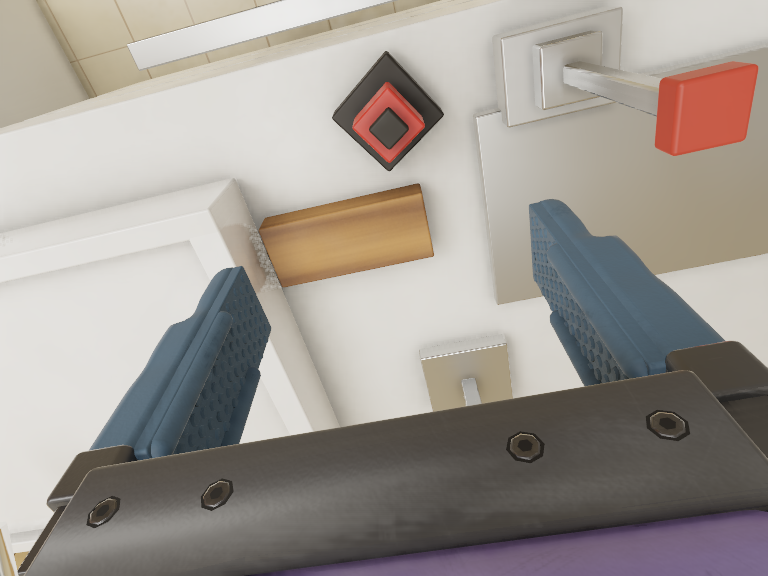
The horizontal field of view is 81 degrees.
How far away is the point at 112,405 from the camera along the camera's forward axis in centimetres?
44.2

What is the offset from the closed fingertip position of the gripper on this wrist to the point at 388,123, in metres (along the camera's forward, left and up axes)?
(0.140, -0.001, 0.102)

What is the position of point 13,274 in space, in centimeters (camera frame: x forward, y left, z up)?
(34.4, 28.4, 1.0)

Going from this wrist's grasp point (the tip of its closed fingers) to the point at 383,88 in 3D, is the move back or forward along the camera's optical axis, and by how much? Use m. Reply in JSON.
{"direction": "forward", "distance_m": 0.147}

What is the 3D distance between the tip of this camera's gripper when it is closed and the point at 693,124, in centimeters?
12.9

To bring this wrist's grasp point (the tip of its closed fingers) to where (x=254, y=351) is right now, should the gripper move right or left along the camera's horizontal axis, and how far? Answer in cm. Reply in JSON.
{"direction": "left", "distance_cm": 4.4}

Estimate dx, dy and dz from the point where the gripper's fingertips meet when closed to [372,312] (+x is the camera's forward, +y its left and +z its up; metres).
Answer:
(0.299, 0.014, -0.031)

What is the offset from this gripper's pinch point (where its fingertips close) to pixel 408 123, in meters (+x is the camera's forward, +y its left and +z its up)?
(0.148, -0.015, 0.105)

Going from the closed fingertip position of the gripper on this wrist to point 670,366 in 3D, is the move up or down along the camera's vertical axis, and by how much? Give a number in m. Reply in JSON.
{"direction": "down", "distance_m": 0.019}

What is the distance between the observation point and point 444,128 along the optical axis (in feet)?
1.169

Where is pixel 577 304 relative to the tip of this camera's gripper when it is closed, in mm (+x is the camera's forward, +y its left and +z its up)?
(-44, -45, -10)

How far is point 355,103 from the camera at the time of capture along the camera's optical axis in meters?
0.325

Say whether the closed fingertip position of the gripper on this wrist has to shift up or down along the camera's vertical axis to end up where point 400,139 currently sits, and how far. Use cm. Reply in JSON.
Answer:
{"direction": "up", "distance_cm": 9.6}

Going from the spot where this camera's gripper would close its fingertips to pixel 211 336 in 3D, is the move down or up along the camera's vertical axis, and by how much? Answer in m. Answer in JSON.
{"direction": "down", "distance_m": 0.019}

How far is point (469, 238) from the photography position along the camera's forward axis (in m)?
0.409

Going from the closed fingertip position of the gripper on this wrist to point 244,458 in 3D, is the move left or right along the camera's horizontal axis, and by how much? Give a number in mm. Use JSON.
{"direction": "left", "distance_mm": 23}

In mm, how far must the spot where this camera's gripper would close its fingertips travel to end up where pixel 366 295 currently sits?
289

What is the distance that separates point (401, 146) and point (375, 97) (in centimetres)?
3.7

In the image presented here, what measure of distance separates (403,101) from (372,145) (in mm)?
35

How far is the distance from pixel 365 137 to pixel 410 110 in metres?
0.035
